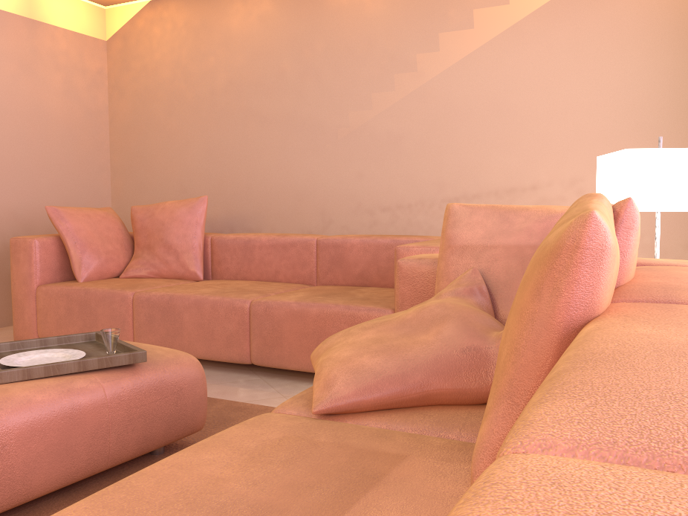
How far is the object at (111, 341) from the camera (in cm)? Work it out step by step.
Edge pixels: (110, 328), (110, 354)
True size ≈ 8.1 cm
Apparent size = 354 − 328 = 26 px
Focal length ≈ 660 px
Distance = focal length × true size / apparent size = 660 × 8.1 / 26 = 205.6 cm
